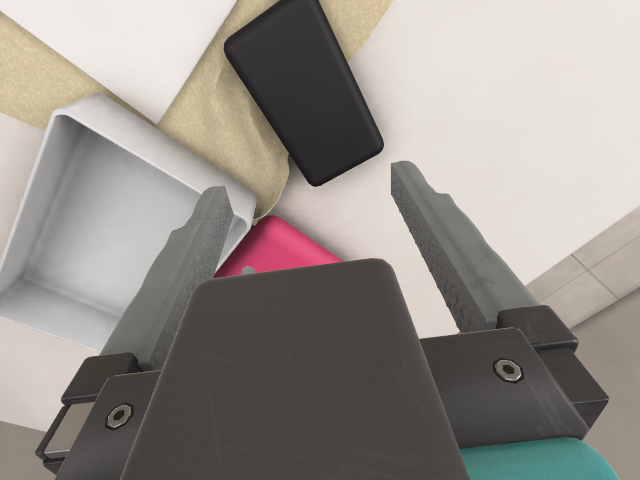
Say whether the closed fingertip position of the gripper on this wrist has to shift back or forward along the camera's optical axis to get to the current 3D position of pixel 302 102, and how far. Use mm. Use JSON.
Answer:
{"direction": "forward", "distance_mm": 64}

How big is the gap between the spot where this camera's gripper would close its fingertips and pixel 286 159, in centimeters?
11.2

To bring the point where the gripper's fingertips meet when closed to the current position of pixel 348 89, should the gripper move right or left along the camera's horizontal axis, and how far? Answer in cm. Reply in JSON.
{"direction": "right", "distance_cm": 2.5}

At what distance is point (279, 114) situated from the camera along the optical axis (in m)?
0.23

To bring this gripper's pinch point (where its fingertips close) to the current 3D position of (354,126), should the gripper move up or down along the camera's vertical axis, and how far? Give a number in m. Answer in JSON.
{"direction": "up", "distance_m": 0.057}

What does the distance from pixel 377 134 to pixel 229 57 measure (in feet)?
0.37

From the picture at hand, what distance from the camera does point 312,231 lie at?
12.64 inches

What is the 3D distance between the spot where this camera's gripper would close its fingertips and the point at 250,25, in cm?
12.0

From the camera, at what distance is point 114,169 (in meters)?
0.27

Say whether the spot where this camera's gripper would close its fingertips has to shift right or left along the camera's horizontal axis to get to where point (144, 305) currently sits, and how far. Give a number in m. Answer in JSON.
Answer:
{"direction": "left", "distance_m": 0.045}

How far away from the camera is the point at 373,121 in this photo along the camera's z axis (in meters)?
0.24

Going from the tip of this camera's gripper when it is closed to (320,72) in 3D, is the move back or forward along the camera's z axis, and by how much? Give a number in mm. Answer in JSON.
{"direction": "forward", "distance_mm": 54}

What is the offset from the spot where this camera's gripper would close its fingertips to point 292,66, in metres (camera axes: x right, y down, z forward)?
(-0.013, -0.088, 0.051)

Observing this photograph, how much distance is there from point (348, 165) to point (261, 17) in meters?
0.11

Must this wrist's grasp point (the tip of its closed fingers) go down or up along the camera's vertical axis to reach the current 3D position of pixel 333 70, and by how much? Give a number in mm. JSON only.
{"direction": "up", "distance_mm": 87}

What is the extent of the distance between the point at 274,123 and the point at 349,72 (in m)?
0.06

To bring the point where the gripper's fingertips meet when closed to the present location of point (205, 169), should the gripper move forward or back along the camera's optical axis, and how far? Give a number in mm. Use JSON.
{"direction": "forward", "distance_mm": 93}

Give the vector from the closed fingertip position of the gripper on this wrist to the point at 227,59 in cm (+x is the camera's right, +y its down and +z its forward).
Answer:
(-5.9, -10.1, 6.6)

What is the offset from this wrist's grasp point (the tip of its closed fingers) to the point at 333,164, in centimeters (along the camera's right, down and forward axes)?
(1.6, -3.3, 9.1)

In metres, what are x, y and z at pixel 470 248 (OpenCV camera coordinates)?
(0.045, 0.003, 0.099)
